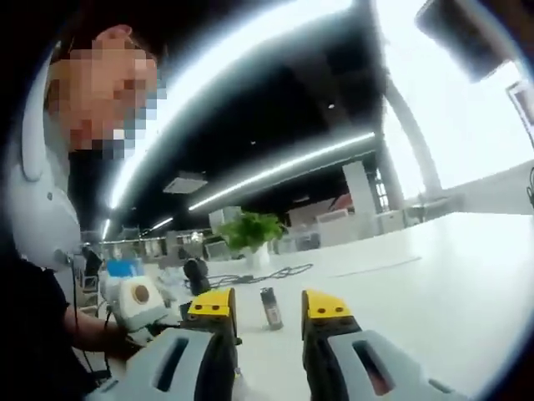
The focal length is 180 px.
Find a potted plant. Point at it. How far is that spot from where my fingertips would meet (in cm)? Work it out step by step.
Where the fingertips would meet: pixel (289, 277), depth ≈ 12.8 cm
Potted plant: pixel (247, 234), depth ≈ 90.1 cm
Ahead = object depth - fingertip depth = 90.1 - 12.8 = 77.3 cm
Right of the fingertips ≈ -15.5 cm
Down from the fingertips ≈ 9.5 cm
Distance = √(ahead² + right² + down²) = √(77.3² + (-15.5)² + 9.5²) = 79.4 cm
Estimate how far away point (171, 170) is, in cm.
319.9
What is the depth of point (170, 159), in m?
2.865
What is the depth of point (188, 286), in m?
0.644
